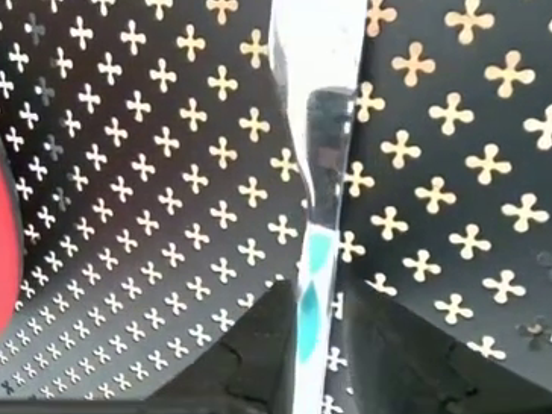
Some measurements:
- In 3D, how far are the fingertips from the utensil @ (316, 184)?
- 0.026 meters
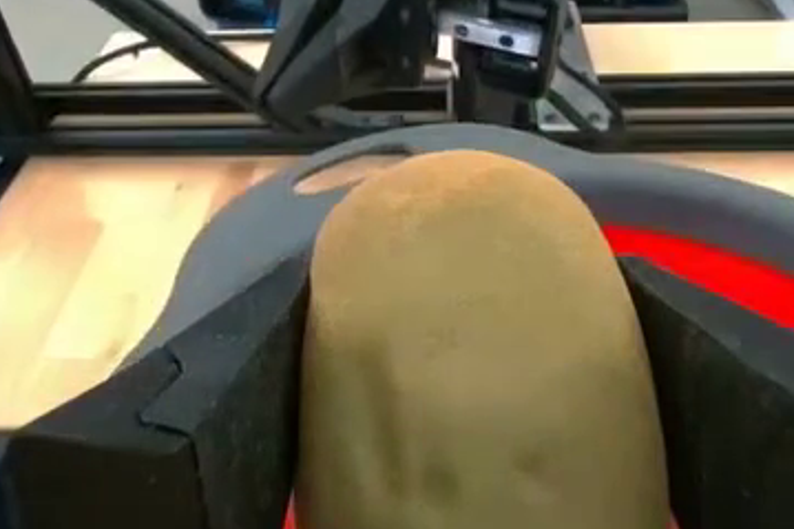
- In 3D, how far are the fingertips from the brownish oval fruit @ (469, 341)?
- 0.025 meters
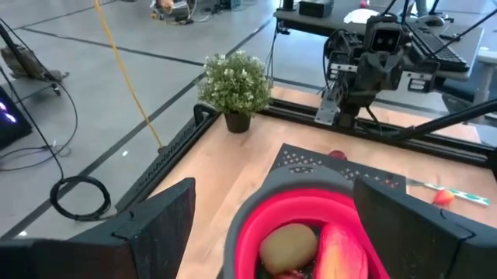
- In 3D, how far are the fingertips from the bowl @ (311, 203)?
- 0.235 meters
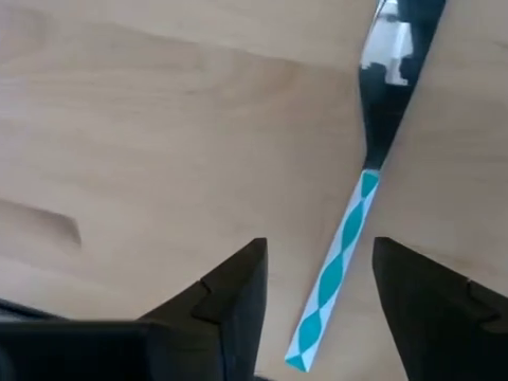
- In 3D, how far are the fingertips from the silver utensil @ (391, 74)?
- 0.060 meters
